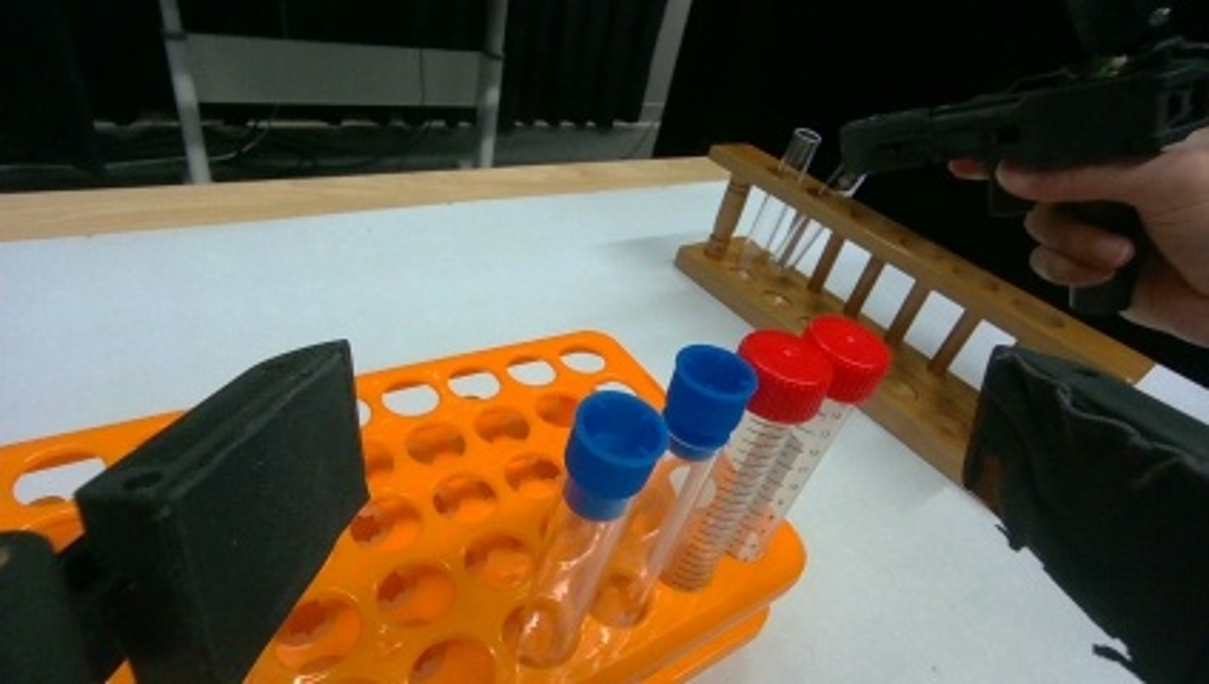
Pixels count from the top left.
Measured across, the blue cap at [620, 434] comes to 0.014m.
Seen from the camera, of the wooden tube rack at [922, 406] and the orange rack at [414, 597] the further one is the wooden tube rack.
The actual length of the blue cap at [620, 434] is close to 0.022m.
The straight-line distance between the test tube at [711, 389] and the wooden tube rack at [922, 406] is 0.254m.
